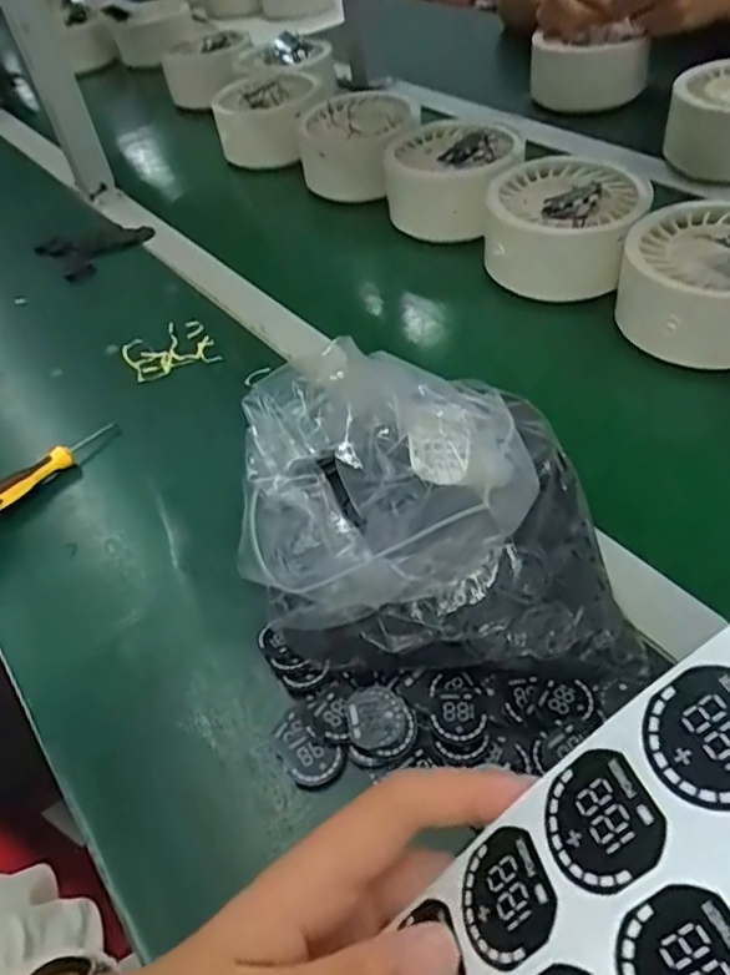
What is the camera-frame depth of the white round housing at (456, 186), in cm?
70.7
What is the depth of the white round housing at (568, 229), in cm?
62.9
